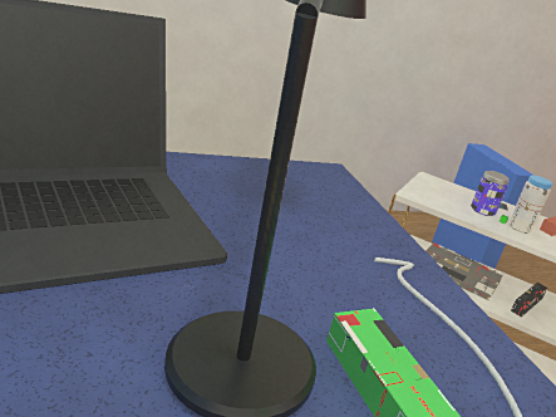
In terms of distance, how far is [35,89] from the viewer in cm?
66.3

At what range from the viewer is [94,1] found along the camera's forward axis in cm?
224.0

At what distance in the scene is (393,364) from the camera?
437 mm

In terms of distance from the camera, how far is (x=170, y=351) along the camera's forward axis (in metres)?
0.44

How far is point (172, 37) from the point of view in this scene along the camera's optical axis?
2.38 metres

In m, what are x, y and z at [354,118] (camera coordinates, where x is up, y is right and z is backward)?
(0.483, 0.416, -2.786)

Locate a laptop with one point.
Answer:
(44, 148)

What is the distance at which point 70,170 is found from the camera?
0.70m

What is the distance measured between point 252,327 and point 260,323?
0.249 feet

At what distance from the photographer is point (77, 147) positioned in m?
0.70

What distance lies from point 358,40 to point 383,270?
2.16m

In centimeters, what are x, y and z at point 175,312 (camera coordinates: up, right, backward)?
(-10.1, -9.9, -50.8)

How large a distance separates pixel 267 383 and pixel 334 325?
9.9 cm

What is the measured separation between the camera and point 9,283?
0.49 meters
